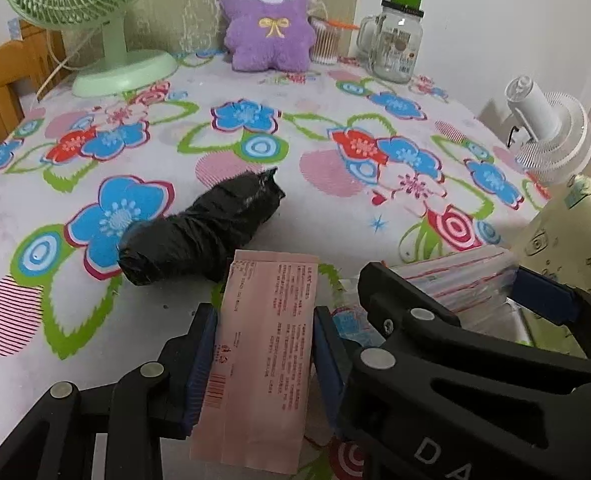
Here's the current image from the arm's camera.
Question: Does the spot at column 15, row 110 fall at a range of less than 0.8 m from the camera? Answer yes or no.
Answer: yes

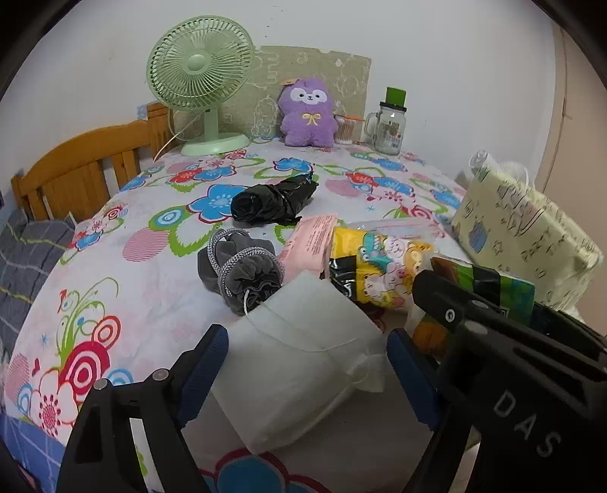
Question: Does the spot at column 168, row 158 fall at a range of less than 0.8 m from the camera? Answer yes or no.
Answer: yes

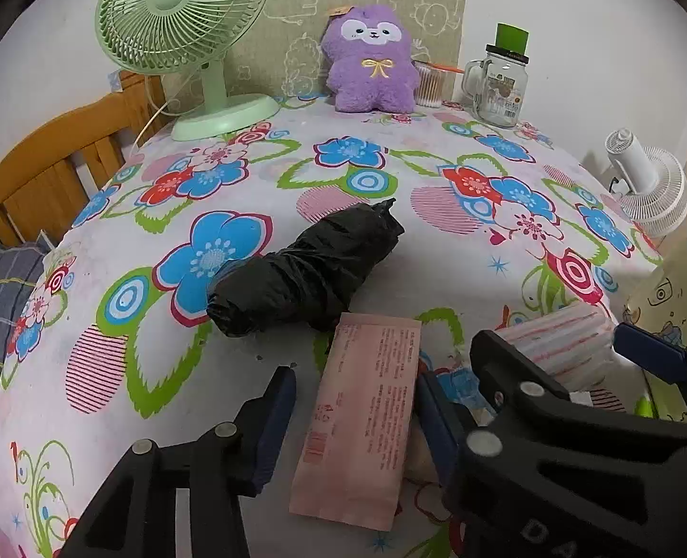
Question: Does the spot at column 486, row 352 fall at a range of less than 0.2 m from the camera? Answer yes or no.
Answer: yes

